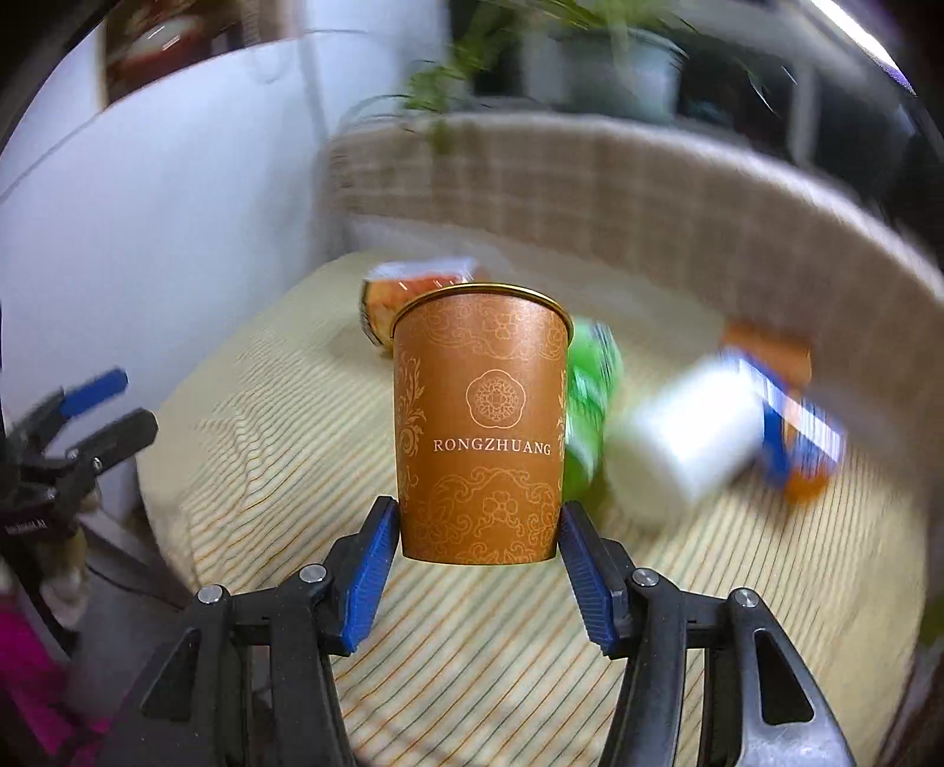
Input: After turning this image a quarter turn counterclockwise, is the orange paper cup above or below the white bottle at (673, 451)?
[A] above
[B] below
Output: [B] below
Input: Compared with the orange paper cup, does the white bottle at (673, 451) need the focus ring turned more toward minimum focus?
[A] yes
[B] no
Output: [B] no
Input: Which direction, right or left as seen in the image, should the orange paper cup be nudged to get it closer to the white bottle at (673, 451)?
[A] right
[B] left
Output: [A] right
